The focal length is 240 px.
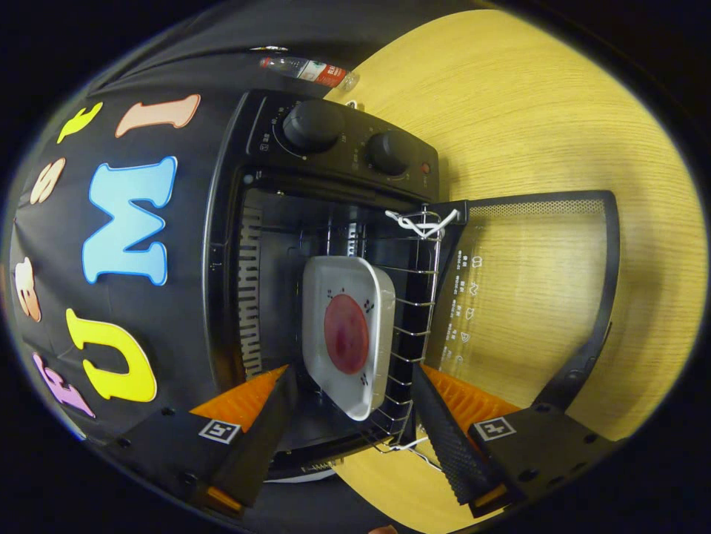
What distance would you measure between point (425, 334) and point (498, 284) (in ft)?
0.232

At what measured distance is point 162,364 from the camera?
43.5 centimetres

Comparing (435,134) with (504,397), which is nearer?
(504,397)

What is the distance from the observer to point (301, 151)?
12.1 cm

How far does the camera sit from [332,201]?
0.490 ft

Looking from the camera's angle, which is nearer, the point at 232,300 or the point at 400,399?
the point at 232,300

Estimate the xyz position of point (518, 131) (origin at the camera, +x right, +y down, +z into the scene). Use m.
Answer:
(0.132, -0.130, 0.135)

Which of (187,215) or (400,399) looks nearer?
(400,399)

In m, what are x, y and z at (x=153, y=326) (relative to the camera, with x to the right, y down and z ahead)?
(-0.510, 0.164, 0.435)

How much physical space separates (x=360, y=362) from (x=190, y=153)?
26.95 inches

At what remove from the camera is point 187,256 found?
0.484 m

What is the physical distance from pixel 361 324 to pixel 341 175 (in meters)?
0.117

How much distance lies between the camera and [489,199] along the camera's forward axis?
13.3 cm

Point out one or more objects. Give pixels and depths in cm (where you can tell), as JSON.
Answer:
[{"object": "plastic bottle", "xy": [310, 70]}, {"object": "white square plate", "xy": [321, 289]}, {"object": "wooden table", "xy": [543, 111]}, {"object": "wire rack", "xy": [415, 300]}, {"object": "black toaster oven", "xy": [329, 171], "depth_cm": 13.3}]

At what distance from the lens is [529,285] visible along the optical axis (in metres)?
0.140

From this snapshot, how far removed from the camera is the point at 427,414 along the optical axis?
9.9 centimetres

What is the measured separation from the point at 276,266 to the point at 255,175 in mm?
247

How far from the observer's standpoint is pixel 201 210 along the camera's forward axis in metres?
0.493
